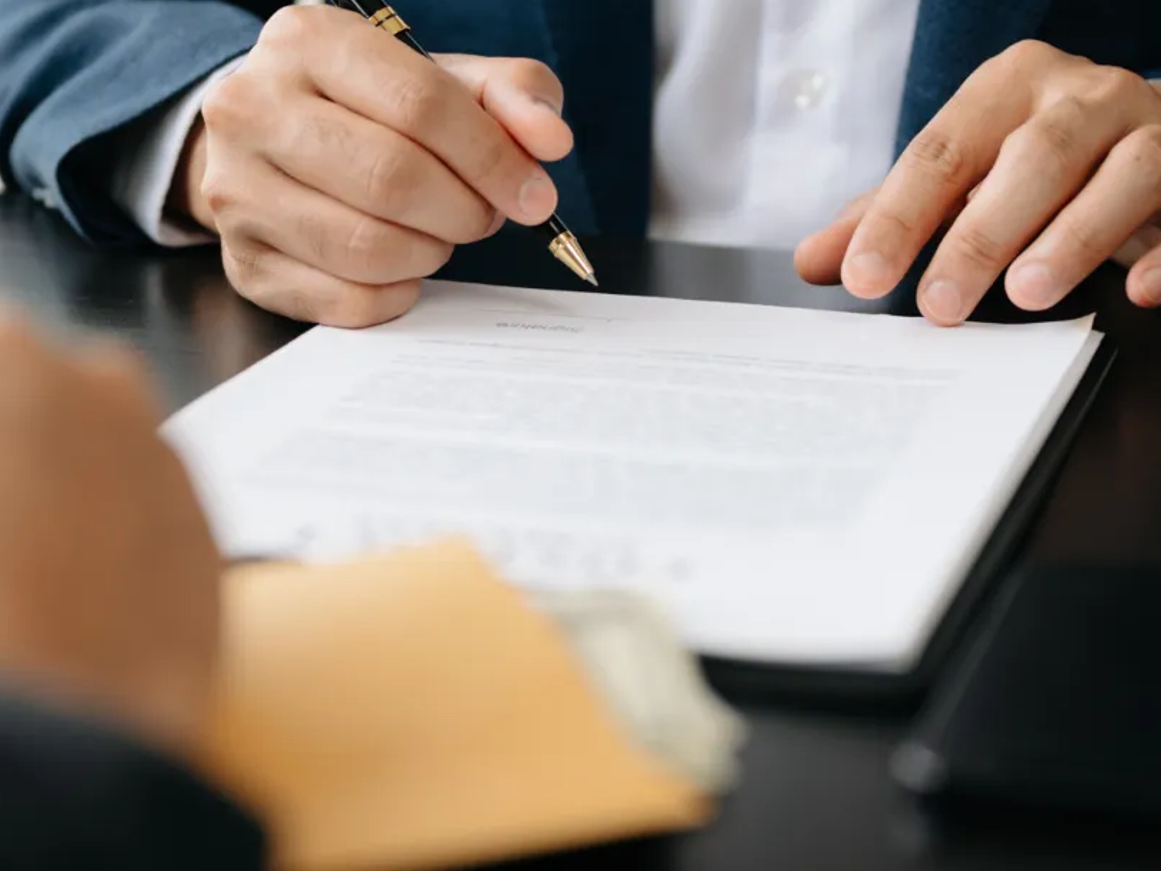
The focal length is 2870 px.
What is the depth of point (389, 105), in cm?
77.3
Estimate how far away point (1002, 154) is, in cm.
77.8
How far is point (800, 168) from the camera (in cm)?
101.3
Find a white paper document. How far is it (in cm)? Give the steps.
Pixel: (652, 457)
Edge pixels: (165, 428), (1021, 469)
Size in pixels = sqrt((1021 - 165)^2 + (469 - 428)^2) = 857 px
Physical size: about 19.5 cm
Depth = focal length * physical size / size in pixels = 2870 * 19.5 / 857 = 65.3 cm
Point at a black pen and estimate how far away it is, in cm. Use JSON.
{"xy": [362, 2], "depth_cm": 83.1}
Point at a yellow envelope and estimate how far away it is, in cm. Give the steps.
Pixel: (421, 723)
Edge pixels: (227, 665), (709, 811)
Size in pixels = sqrt((709 - 227)^2 + (811 - 665)^2) = 504 px
Physical size: about 9.2 cm
Depth = focal length * physical size / size in pixels = 2870 * 9.2 / 504 = 52.4 cm
